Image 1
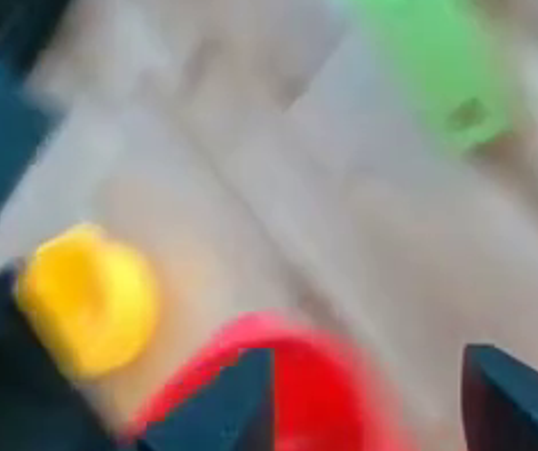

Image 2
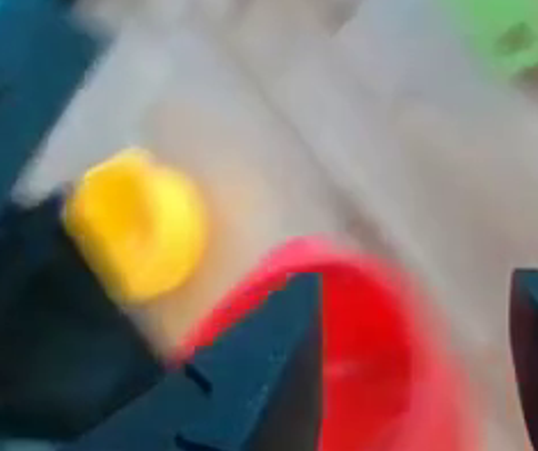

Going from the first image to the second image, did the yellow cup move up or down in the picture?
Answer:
Up.
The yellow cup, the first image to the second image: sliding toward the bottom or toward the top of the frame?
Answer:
Toward the top.
